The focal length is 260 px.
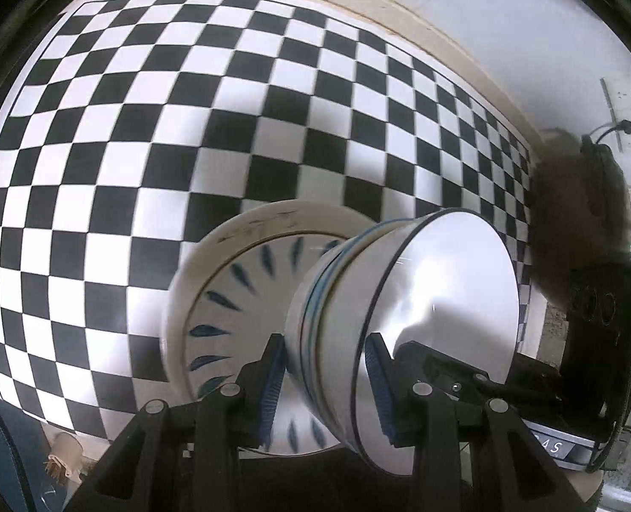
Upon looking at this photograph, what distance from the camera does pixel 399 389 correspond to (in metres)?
0.071

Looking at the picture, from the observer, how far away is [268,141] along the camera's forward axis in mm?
210

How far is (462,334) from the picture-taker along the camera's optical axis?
0.460ft

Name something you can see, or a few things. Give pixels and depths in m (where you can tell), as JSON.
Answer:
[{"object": "black-and-white checkered cloth", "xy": [154, 153], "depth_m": 0.173}, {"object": "dark round appliance", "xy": [579, 208]}]

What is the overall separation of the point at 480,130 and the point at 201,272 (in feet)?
1.452

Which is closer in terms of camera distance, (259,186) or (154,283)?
(154,283)

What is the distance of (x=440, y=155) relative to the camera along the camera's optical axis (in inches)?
11.35

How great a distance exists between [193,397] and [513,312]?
0.715 feet

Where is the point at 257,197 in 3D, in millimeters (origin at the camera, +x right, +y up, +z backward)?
(-48, 48, -208)

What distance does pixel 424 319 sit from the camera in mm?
151

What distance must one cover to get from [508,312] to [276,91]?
26.0 centimetres

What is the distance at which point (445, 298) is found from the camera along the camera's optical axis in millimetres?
144

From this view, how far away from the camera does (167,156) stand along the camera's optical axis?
17.8 centimetres

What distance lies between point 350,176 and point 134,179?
0.634ft

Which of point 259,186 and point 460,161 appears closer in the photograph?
point 259,186

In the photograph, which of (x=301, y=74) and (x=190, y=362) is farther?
(x=301, y=74)

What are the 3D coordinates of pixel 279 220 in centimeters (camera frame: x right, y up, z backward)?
(-2.4, 2.4, -17.3)

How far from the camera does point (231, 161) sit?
199 millimetres
